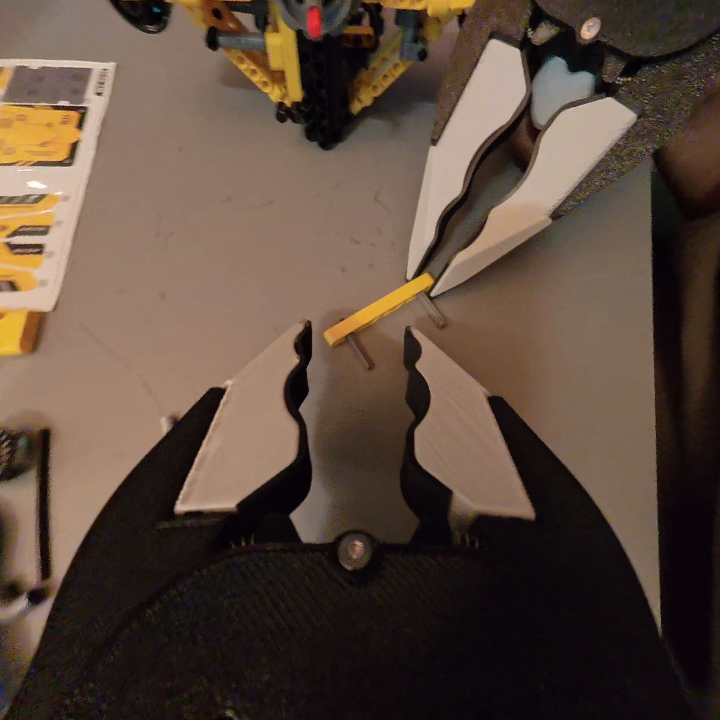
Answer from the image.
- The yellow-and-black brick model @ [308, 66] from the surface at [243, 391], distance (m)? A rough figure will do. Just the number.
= 0.18
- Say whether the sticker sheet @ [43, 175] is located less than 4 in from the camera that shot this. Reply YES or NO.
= NO
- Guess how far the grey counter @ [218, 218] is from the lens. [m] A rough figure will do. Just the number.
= 0.18
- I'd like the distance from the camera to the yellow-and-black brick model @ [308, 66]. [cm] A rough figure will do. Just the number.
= 16
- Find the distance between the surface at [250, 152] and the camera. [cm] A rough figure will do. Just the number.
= 20
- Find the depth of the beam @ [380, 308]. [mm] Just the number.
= 168
